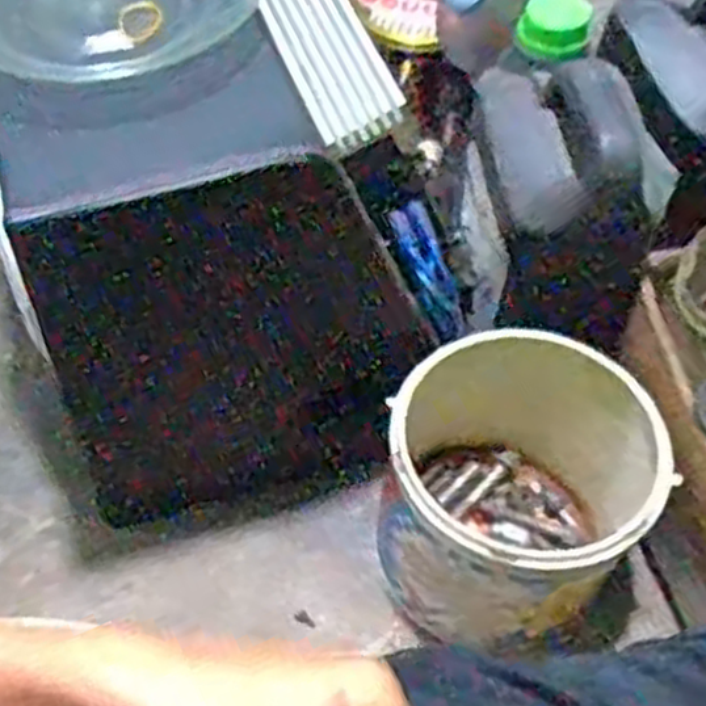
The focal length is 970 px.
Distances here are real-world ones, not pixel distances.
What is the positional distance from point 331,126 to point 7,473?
1.522 feet

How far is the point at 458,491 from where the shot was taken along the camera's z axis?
85.1 centimetres

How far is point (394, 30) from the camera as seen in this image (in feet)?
3.217

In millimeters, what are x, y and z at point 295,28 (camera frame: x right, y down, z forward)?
(-36, -193, 579)

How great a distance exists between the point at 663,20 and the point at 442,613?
19.15 inches

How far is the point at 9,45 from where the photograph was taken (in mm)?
595

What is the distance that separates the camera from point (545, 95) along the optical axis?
0.715m

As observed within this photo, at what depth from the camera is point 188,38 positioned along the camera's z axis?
1.863 ft

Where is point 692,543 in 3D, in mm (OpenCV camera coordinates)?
(214, 124, 680)

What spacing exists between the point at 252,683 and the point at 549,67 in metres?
0.550

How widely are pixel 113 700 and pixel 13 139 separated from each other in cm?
33.3

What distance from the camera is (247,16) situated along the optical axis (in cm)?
55.2

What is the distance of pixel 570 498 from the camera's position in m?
0.852

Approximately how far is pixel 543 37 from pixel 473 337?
22.6 centimetres

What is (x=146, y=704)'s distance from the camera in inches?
13.46

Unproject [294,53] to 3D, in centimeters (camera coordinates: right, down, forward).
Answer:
(-3.6, -17.9, 58.2)

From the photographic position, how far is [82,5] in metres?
0.599
